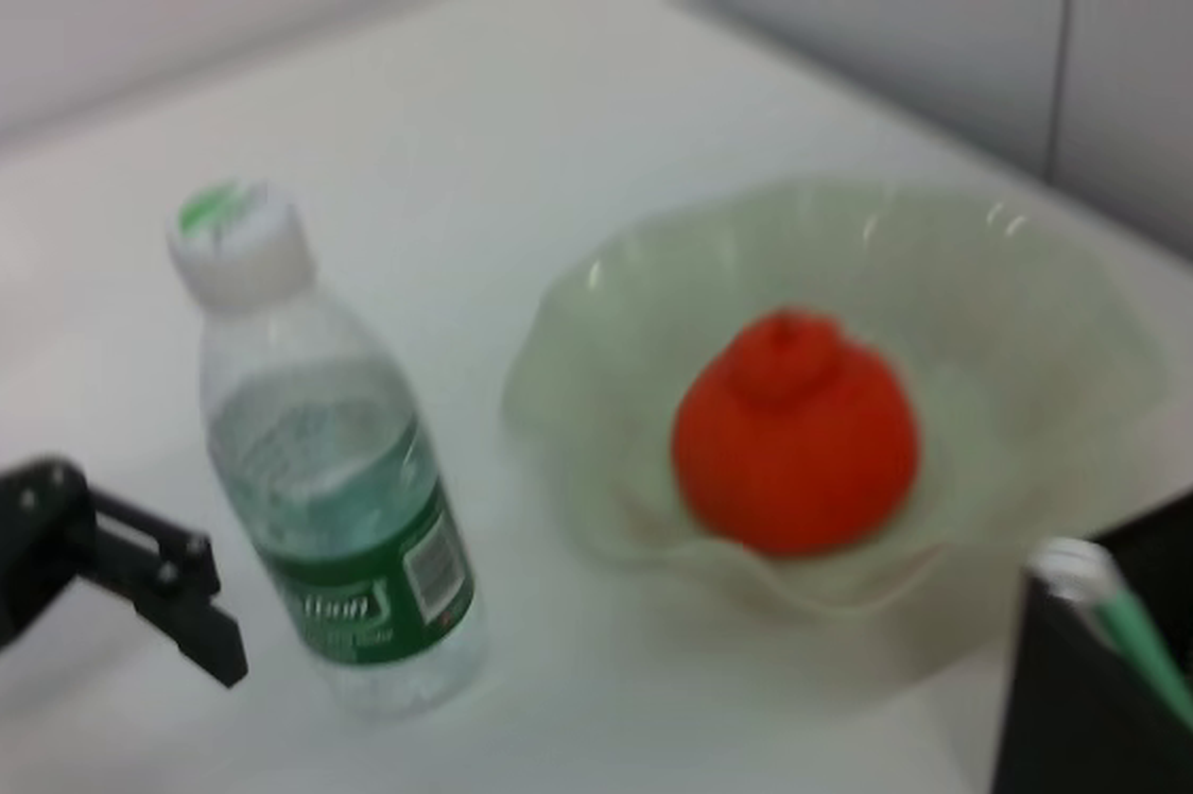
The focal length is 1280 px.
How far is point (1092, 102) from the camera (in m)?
0.577
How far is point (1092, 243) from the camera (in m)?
0.552
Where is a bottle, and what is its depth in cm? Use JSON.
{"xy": [334, 499], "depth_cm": 34.6}
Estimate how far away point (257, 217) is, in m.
0.312
